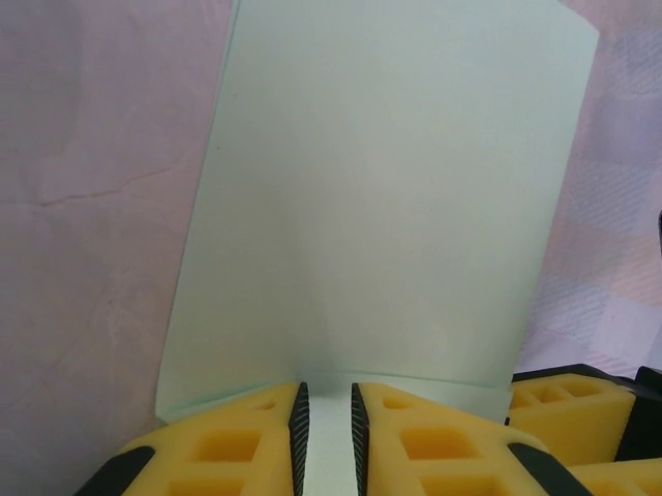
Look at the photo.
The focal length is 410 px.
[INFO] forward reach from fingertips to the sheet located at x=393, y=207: 1.6cm
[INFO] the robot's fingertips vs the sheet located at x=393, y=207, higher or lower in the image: Lower
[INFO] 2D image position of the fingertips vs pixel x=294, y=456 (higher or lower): Higher
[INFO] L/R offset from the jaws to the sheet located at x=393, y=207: Right by 1.4cm
